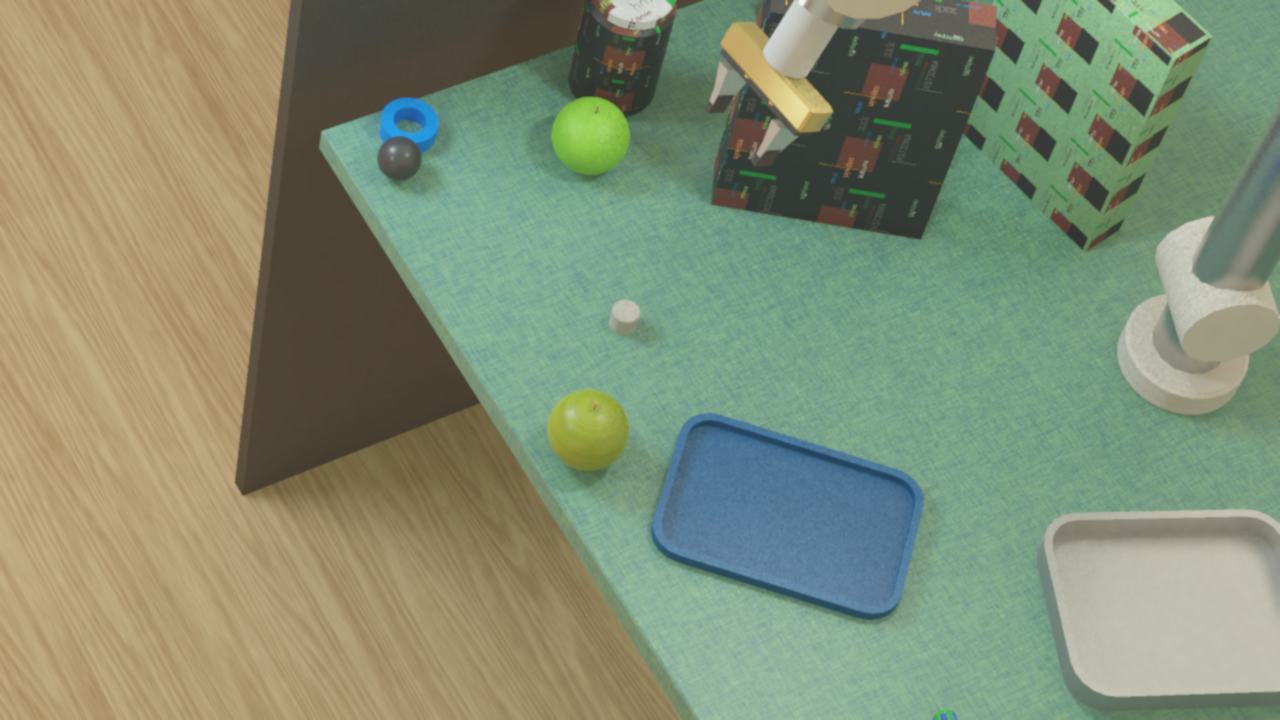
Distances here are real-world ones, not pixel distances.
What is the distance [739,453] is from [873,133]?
12.97 inches

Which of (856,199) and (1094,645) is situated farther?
(856,199)

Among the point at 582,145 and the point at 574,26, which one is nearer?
the point at 582,145

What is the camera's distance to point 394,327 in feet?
11.64

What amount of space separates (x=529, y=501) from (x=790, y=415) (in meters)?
0.81

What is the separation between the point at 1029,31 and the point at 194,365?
3.905 ft

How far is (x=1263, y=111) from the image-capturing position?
3290 mm

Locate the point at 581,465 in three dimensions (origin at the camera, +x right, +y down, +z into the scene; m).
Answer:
(-0.052, 0.095, 2.864)

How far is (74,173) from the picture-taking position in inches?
153.23

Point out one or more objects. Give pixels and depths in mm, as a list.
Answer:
- tray [788,516]: 2902 mm

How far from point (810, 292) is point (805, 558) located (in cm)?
30.2

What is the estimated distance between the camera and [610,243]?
3.05 metres

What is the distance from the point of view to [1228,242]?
288.6 centimetres

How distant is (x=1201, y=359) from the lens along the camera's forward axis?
2.98 m

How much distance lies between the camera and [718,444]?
9.629ft

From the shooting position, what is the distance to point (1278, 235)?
2.86 metres

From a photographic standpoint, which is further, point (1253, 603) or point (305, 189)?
point (305, 189)

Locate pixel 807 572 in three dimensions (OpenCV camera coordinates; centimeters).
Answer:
(15.1, 19.1, 287.1)
